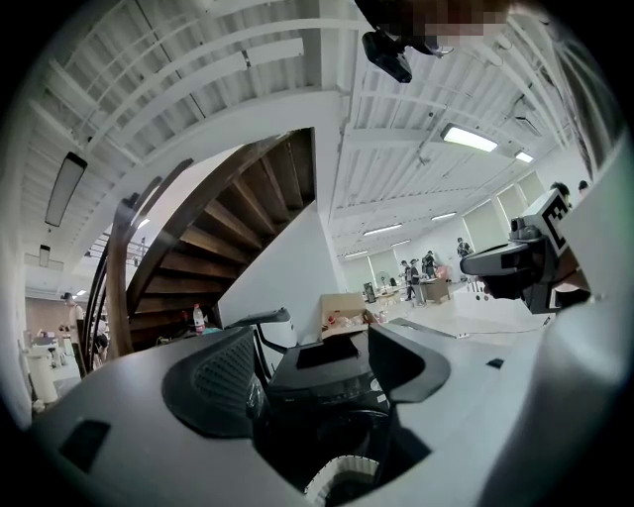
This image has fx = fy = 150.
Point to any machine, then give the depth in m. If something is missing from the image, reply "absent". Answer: (332, 381), 0.5 m
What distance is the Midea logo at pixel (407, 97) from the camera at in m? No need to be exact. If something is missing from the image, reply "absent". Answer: absent
